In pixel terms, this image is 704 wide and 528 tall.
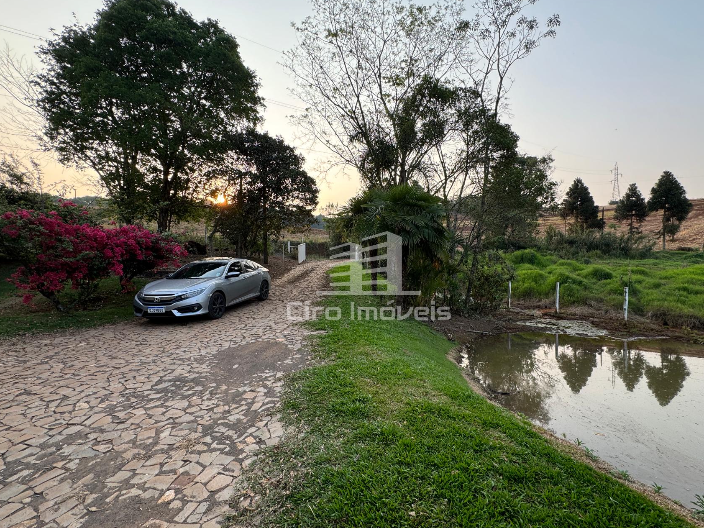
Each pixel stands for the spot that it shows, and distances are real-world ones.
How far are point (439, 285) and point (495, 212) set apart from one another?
161 inches

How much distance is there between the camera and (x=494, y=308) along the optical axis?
459 inches

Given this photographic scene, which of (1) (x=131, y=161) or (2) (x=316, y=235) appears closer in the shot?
(1) (x=131, y=161)

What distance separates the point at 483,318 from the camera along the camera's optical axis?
36.7 ft

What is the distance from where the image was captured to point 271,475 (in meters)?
2.46

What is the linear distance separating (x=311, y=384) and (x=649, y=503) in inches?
136

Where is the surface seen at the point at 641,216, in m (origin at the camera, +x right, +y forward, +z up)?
(26.39, 25.97, 4.22)

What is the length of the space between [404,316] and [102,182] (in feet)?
40.7

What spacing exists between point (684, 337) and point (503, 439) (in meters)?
10.4

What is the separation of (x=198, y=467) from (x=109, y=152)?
45.1 feet

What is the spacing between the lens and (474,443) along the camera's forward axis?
9.03 ft

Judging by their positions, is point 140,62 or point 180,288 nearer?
point 180,288

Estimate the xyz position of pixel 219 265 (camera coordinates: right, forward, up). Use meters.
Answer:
(-3.61, 8.48, -0.08)

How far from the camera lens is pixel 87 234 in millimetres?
7190

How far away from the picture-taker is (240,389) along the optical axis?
4.11m

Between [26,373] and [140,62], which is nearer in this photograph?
[26,373]

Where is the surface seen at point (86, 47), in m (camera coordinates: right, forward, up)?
(-9.47, 11.71, 7.73)

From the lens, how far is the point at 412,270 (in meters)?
8.90

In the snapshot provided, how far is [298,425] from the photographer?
3.20 meters

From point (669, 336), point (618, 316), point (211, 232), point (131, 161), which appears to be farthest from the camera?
point (211, 232)

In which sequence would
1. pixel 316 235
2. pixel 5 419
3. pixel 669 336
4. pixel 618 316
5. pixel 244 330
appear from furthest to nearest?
1. pixel 316 235
2. pixel 618 316
3. pixel 669 336
4. pixel 244 330
5. pixel 5 419

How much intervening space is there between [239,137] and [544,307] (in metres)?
15.6

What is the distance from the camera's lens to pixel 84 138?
11.7 metres
